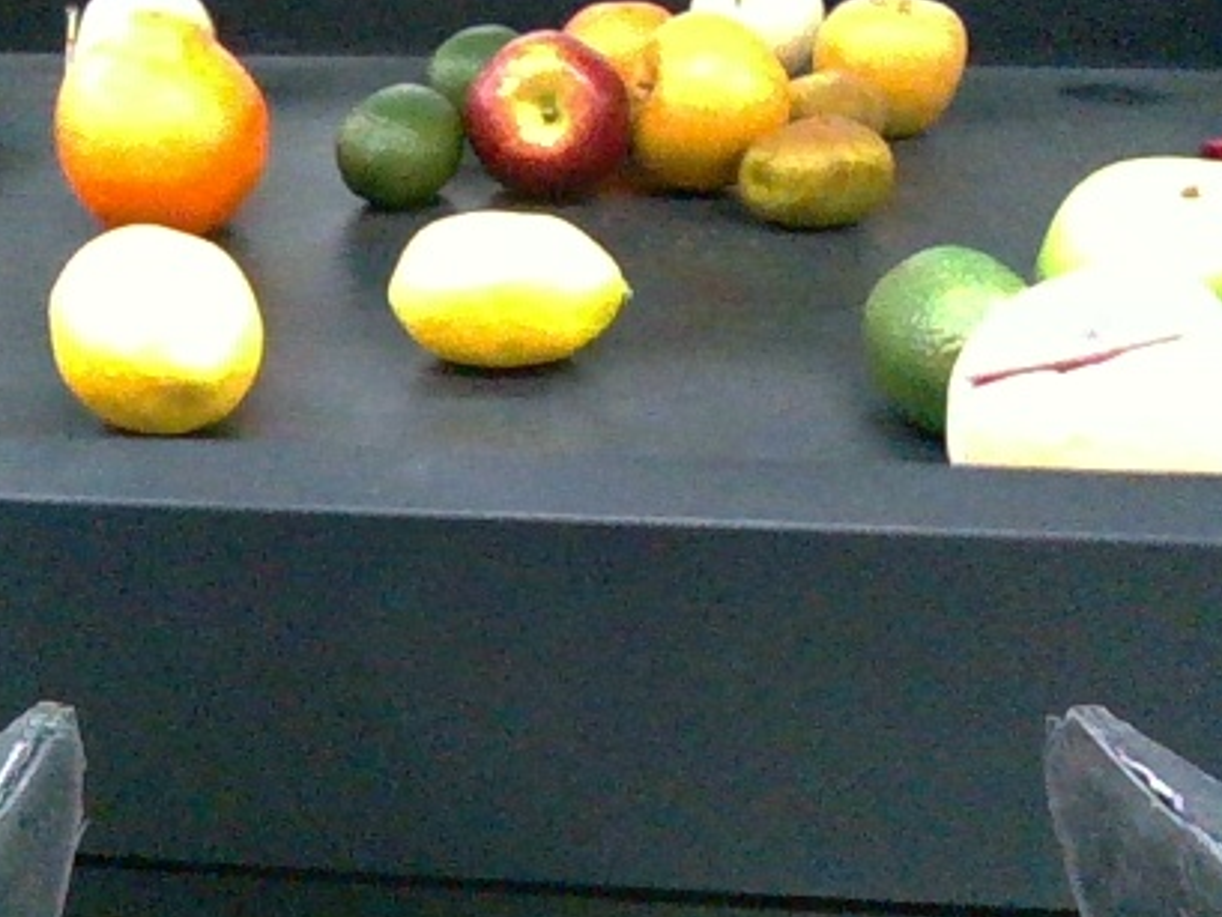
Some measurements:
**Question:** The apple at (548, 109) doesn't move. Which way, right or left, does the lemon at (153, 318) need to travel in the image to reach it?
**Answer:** right

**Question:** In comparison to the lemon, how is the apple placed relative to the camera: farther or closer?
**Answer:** farther

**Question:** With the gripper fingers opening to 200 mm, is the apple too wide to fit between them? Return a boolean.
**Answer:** False

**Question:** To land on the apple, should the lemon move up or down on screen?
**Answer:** up

